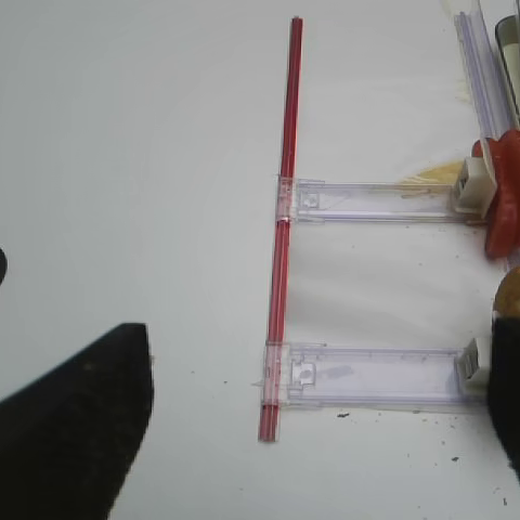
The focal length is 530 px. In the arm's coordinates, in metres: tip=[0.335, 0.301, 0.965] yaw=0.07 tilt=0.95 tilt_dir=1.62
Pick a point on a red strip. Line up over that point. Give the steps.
Red strip: at (281, 249)
Spot straight below the gripper: (303, 492)
Offset right in the image ≈ -0.017 m
Offset up in the image ≈ 0.156 m
Image right, in the arm's axes = (cos(yaw), sin(yaw)) = (cos(0.07), sin(0.07)) = (0.998, 0.070)
Image up, in the arm's axes = (-sin(yaw), cos(yaw)) = (-0.070, 0.998)
Move = offset right × image right + offset up × image up = -0.017 × (0.998, 0.070) + 0.156 × (-0.070, 0.998) = (-0.028, 0.154) m
New position = tip + move = (0.335, 0.301) + (-0.028, 0.154) = (0.307, 0.455) m
Distance to move = √((-0.028)² + 0.154²) = 0.157 m
Lined up before the move (within 0.02 m)? 0.157 ≥ 0.02, so no
